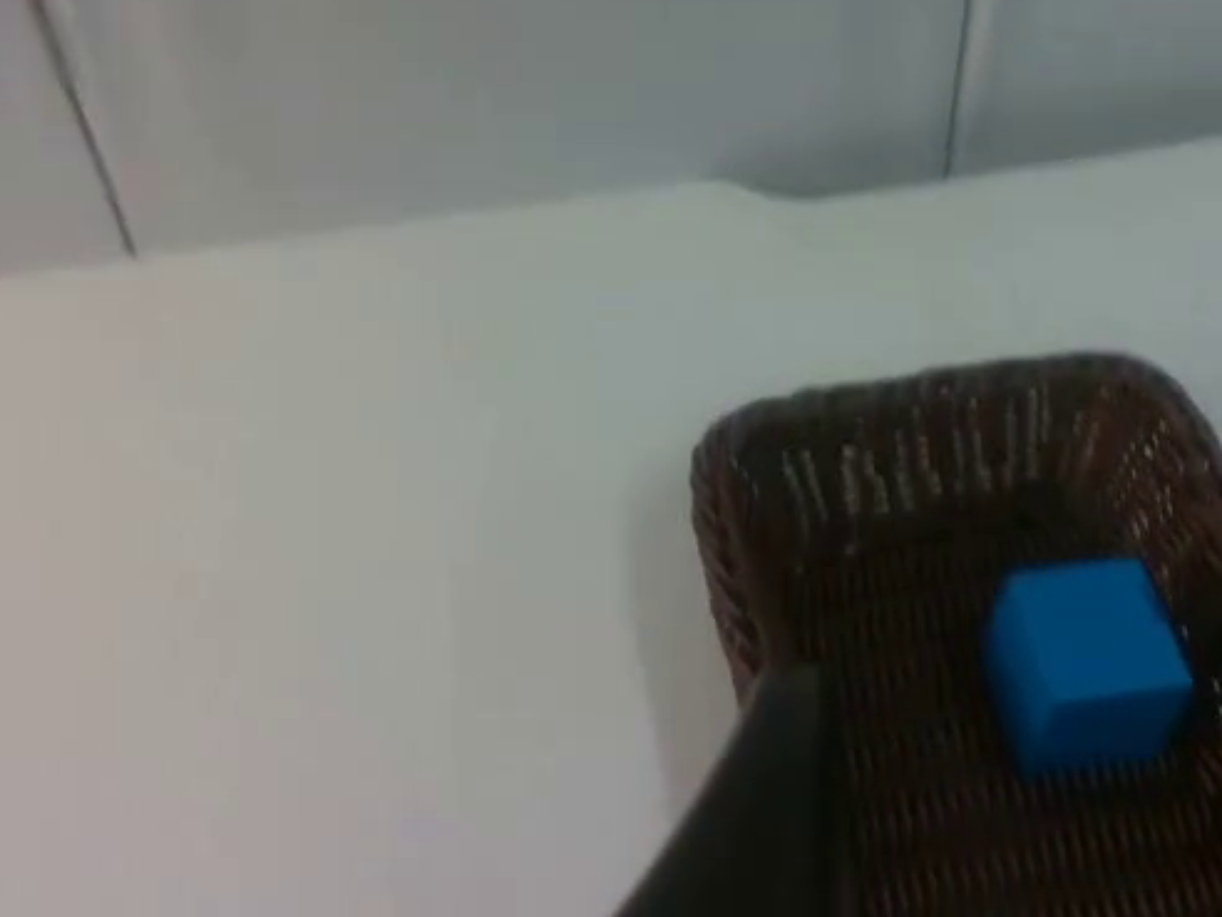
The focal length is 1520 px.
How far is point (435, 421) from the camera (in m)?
0.651
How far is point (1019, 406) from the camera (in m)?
0.586
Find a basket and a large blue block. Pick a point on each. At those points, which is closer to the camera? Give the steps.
Basket: at (746, 520), depth ≈ 55.5 cm
Large blue block: at (1086, 659), depth ≈ 49.9 cm
Compare the depths: 49.9 < 55.5
Closer to the camera: large blue block
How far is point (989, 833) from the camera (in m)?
0.516
